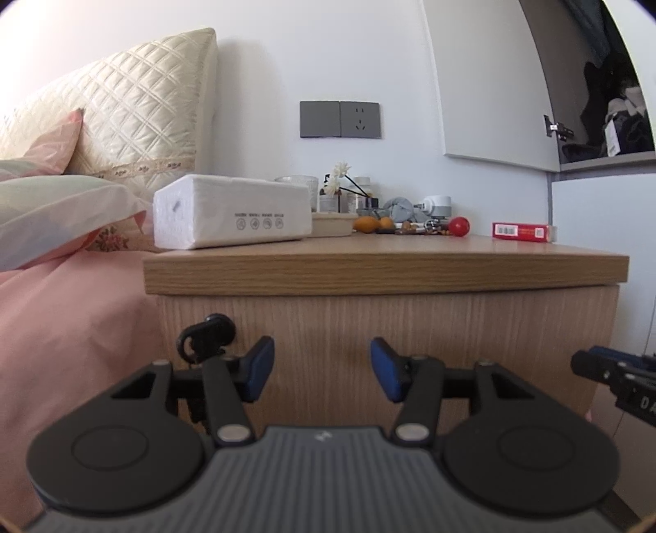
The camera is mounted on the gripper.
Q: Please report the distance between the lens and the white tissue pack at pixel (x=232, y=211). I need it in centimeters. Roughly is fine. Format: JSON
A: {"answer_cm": 23}
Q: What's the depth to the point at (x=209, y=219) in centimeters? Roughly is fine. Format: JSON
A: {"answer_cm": 21}
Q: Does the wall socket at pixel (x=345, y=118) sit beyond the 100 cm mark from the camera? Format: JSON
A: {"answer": false}
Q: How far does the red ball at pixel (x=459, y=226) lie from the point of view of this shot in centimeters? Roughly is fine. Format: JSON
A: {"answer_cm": 39}
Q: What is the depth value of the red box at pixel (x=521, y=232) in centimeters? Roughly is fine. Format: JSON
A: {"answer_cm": 32}
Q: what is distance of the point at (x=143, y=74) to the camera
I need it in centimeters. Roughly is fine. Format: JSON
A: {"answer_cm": 42}
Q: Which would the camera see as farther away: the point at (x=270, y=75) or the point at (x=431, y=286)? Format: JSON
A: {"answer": "point at (x=270, y=75)"}
